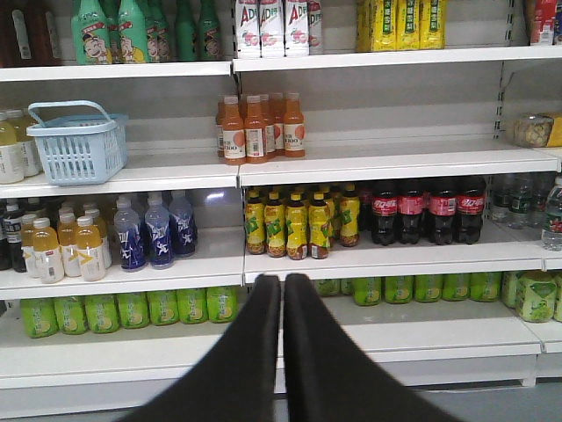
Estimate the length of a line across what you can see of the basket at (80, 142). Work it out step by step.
Real size ≈ 24.1 cm
Edges: (36, 142), (125, 142)
Apparent size = 125 − 36 = 89 px
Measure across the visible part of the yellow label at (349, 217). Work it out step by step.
Real size ≈ 10.6 cm
Edges: (349, 198), (349, 236)
Apparent size = 236 − 198 = 38 px
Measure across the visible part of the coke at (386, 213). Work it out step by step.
Real size ≈ 6.3 cm
Edges: (372, 213), (396, 213)
Apparent size = 396 − 372 = 24 px
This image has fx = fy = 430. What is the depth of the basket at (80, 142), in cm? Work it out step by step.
Distance = focal length × real size ÷ apparent size = 430 × 24.1 ÷ 89 = 116.4 cm
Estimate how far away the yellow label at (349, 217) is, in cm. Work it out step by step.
Distance = focal length × real size ÷ apparent size = 430 × 10.6 ÷ 38 = 119.9 cm
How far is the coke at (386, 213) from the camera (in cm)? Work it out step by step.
Distance = focal length × real size ÷ apparent size = 430 × 6.3 ÷ 24 = 112.9 cm
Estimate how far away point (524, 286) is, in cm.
118.9
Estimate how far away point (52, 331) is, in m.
1.45
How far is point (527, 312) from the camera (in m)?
1.20
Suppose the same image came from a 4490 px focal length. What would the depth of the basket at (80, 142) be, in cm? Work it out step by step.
Distance = focal length × real size ÷ apparent size = 4490 × 24.1 ÷ 89 = 1215.8 cm
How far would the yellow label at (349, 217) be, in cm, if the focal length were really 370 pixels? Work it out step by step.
Distance = focal length × real size ÷ apparent size = 370 × 10.6 ÷ 38 = 103.2 cm
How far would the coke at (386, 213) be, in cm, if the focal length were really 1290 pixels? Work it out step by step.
Distance = focal length × real size ÷ apparent size = 1290 × 6.3 ÷ 24 = 338.6 cm
